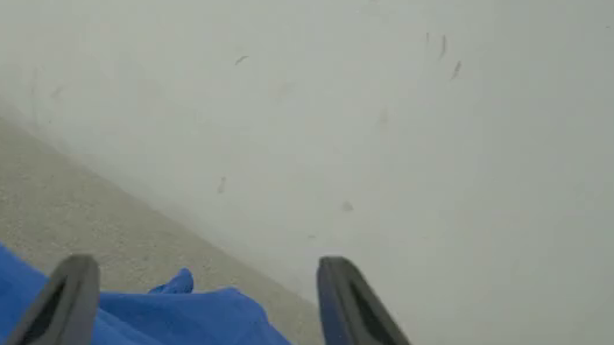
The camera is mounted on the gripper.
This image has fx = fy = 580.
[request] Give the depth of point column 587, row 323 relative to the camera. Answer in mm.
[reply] 522 millimetres.
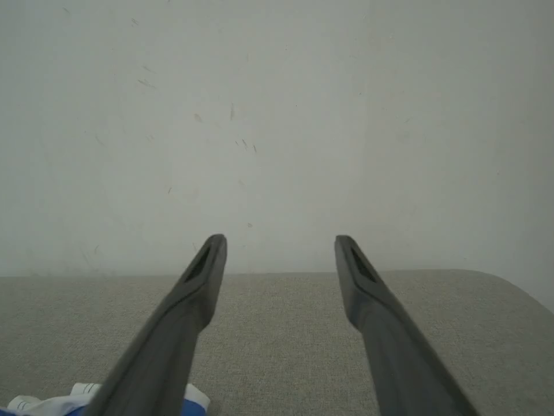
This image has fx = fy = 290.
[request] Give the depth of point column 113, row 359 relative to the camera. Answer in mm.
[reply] 300 millimetres.
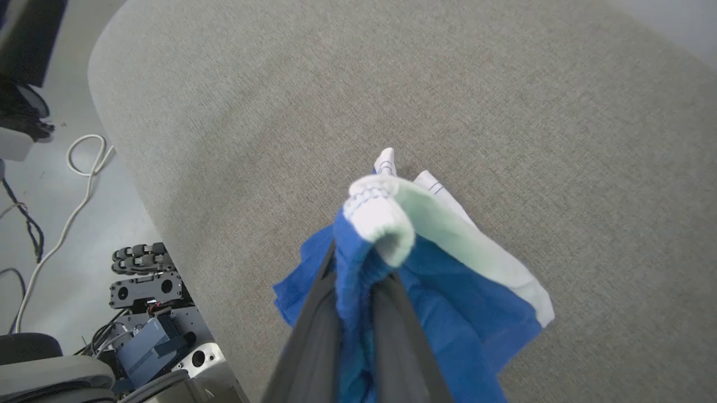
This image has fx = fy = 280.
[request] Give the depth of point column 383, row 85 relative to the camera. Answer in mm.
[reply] 247 millimetres.
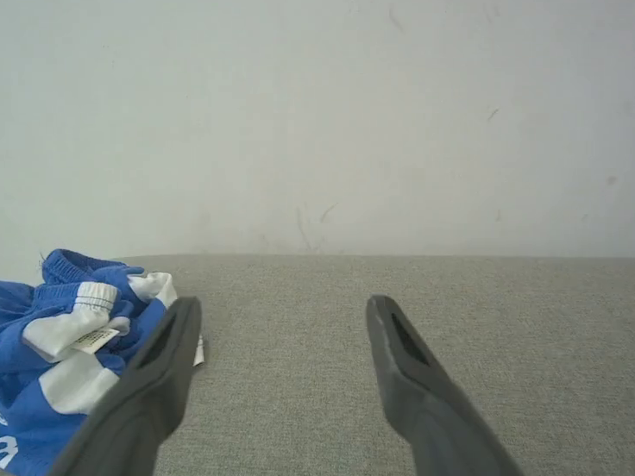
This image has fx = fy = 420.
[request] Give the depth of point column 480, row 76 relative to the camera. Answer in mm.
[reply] 484 millimetres.
